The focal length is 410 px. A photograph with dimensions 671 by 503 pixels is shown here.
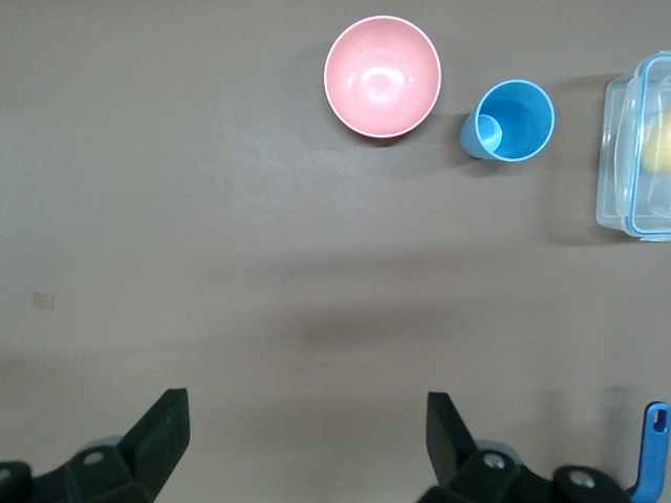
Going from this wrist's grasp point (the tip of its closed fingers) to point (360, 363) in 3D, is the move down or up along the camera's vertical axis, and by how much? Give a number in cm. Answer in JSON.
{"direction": "down", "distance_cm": 9.4}

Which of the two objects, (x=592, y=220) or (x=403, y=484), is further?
(x=403, y=484)

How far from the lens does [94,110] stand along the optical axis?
1.721 ft

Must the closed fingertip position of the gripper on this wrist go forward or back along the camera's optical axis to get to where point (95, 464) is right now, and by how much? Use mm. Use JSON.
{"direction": "back", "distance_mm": 61}

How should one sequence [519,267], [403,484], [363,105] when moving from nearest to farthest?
[363,105], [519,267], [403,484]

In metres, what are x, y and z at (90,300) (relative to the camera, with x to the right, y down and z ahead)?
(-0.343, 0.065, 0.558)

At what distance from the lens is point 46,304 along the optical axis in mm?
559

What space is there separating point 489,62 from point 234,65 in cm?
32.5

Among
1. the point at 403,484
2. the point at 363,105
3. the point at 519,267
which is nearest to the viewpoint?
the point at 363,105

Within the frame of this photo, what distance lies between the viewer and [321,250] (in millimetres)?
546

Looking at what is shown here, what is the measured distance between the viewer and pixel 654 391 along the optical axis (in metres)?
0.57

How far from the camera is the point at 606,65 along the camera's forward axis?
1.677 feet

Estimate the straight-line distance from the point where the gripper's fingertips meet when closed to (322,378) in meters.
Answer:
0.42

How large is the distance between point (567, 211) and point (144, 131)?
0.57 metres

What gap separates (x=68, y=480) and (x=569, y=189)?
0.59 m

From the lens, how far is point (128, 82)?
520mm

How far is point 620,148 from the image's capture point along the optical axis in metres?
0.48

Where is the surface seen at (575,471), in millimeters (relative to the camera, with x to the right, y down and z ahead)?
(58, 54, 99)

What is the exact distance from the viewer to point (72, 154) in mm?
532

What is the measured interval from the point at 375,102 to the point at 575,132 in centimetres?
26.3

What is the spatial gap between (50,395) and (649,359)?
0.85 metres

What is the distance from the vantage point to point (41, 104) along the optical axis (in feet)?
1.72

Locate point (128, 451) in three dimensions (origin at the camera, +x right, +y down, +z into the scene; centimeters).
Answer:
(-5.9, 5.6, 11.3)

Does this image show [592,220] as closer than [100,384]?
Yes

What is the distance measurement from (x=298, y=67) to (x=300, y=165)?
0.12m

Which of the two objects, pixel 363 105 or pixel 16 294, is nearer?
pixel 363 105

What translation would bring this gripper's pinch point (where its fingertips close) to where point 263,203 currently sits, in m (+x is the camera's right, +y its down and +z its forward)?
(-0.088, -0.125, 0.374)
